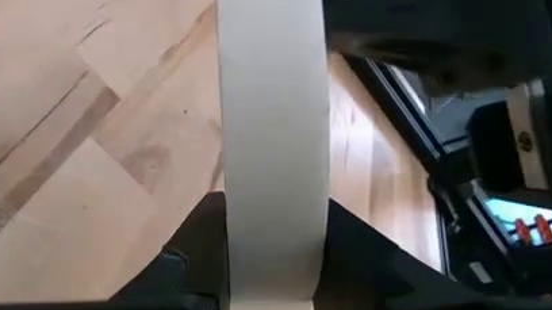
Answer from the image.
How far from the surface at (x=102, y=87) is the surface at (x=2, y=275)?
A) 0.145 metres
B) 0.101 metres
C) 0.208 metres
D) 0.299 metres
B
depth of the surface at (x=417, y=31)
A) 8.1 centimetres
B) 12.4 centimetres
B
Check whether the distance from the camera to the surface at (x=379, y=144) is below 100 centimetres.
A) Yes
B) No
A
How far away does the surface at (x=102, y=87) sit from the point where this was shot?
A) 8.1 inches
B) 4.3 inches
A
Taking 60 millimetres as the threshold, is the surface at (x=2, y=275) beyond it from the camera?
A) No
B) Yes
B
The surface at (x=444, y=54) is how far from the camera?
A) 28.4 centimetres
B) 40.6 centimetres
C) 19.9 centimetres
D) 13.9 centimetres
D
